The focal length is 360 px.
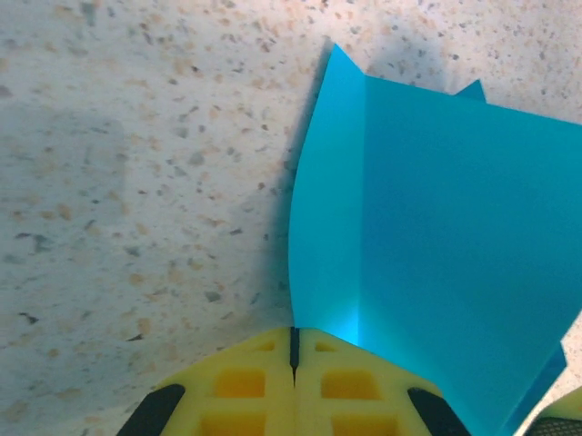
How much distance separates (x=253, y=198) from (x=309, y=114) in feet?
0.098

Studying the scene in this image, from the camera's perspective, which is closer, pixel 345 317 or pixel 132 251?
pixel 132 251

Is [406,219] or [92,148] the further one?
[406,219]

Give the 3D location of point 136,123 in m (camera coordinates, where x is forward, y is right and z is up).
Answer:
(0.077, -0.034, 0.021)

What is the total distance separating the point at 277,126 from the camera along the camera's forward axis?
9.7 cm

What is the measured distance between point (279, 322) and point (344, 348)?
3.0 cm

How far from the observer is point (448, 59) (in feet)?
0.441

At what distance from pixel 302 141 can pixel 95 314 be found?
0.068 m

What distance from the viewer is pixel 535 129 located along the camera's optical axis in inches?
3.34

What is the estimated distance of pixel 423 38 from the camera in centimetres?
12.5

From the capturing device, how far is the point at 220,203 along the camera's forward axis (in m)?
0.090

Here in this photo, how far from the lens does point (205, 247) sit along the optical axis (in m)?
0.089

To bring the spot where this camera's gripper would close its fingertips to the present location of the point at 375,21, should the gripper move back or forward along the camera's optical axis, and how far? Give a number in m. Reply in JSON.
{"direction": "forward", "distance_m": 0.019}

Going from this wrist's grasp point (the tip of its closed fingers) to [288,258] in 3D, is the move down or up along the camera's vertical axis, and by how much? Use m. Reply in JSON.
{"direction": "up", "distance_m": 0.022}

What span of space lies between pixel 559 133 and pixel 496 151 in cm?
1.3

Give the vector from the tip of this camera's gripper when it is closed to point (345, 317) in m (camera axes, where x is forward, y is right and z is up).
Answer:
(0.016, 0.015, 0.003)

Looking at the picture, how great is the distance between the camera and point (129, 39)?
0.075m

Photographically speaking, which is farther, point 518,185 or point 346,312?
point 346,312

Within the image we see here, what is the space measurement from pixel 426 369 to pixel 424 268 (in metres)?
0.030

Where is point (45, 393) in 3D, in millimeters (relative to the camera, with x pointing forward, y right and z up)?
(73, -51, -37)

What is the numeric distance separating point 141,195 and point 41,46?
33 millimetres

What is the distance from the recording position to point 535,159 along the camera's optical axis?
0.280 ft

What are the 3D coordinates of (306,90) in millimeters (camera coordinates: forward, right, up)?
(101, 4, 36)

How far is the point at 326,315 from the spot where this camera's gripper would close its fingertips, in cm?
1.5

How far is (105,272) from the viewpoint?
0.077 metres
